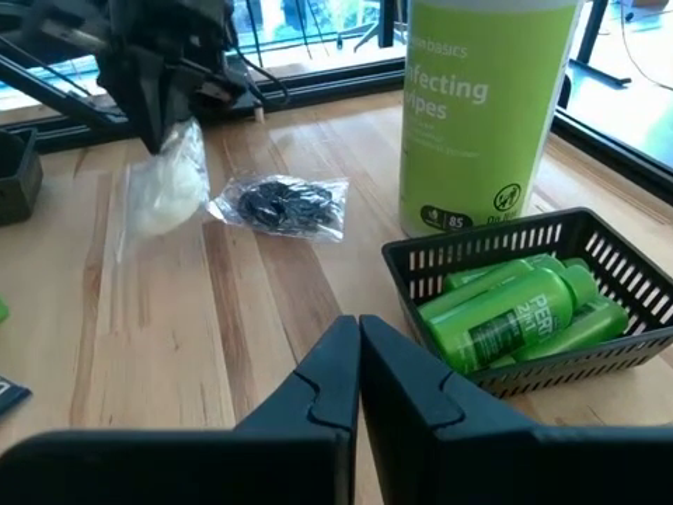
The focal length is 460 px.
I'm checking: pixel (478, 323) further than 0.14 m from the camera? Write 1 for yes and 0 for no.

1

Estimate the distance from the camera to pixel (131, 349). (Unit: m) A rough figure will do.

0.31

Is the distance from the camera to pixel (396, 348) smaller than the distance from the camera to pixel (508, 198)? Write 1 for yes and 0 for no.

1

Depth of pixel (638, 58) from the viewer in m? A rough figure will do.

2.98

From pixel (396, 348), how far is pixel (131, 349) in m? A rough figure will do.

0.28

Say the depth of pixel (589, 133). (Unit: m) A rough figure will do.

0.49

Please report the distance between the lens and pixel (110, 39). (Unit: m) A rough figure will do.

0.34

